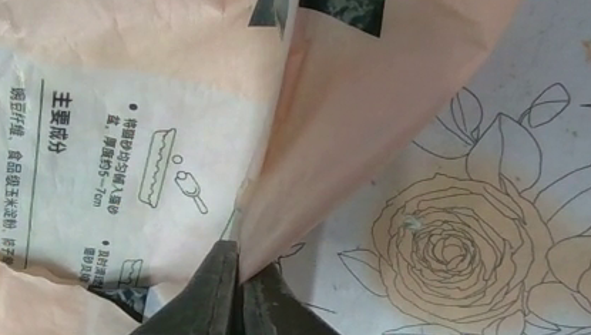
Question: Say how far the spot at pixel column 539, row 260 is from the spot at pixel column 247, row 292. Report lengths in centimetres. Reply in plain English.
Answer: 7.2 centimetres

Question: So how far away from us is the spot at pixel column 460, row 240 in this picture in centimetres? Reply in plain English.
Answer: It's 14.7 centimetres away.

Question: Depth reading at the spot at pixel column 554, row 187 in centimetres? Reply in plain English.
Answer: Close to 13.6 centimetres.

Question: Depth of the spot at pixel column 26, row 130 from the viewer in centimetres? Reply in plain English.
Answer: 14.1 centimetres.

Question: is the spot at pixel column 215, row 3 further away than 20 centimetres from cam
Yes or no?
Answer: No

Question: From the camera's point of view, which is nearer: the spot at pixel column 539, row 260 or the spot at pixel column 247, row 292? Reply in plain English.
Answer: That would be the spot at pixel column 247, row 292.

